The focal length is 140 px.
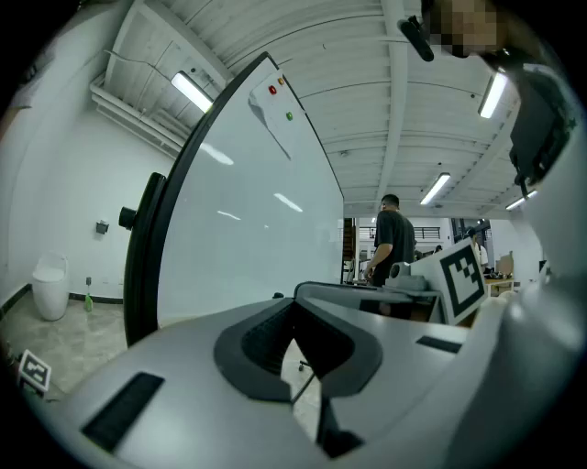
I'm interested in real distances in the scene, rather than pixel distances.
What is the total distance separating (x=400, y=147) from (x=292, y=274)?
2266 millimetres

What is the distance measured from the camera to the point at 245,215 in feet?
0.79

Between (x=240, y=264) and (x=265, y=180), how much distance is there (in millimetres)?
179

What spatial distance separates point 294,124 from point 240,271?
1.557 ft

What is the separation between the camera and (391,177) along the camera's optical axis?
6.809ft

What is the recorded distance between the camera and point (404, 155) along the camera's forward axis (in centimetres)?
154.7

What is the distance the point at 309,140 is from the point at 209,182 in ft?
1.59

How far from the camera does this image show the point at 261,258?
0.912ft

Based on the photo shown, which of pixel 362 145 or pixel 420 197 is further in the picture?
pixel 420 197

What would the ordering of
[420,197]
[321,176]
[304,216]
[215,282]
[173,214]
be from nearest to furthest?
1. [173,214]
2. [215,282]
3. [304,216]
4. [321,176]
5. [420,197]

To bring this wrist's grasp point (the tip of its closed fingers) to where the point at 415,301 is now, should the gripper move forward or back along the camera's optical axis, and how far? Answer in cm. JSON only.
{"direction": "back", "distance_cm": 2.0}

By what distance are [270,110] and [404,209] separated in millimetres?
3810

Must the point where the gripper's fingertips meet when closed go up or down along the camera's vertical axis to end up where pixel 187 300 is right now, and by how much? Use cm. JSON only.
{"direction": "down", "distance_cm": 3.7}

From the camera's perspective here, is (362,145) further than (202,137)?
Yes

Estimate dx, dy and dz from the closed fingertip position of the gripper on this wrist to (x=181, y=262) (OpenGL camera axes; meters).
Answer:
(-0.150, 0.017, -0.036)

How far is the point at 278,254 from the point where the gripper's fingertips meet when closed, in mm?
223

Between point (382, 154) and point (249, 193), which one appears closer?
point (249, 193)

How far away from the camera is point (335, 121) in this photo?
1394mm

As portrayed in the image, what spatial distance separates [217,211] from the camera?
0.632 feet

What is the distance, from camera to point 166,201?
0.13 meters

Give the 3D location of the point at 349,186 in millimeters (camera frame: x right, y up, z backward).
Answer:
(1143, 955, -2606)

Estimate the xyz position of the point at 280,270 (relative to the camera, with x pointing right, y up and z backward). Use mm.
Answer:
(-32, -92, -334)

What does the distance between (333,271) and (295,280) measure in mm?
492

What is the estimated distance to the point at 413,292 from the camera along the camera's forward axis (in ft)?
0.32

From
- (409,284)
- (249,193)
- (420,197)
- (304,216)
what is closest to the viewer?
(409,284)

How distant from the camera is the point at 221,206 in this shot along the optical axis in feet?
0.65

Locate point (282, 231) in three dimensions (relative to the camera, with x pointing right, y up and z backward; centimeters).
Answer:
(-2.8, 0.6, -34.1)
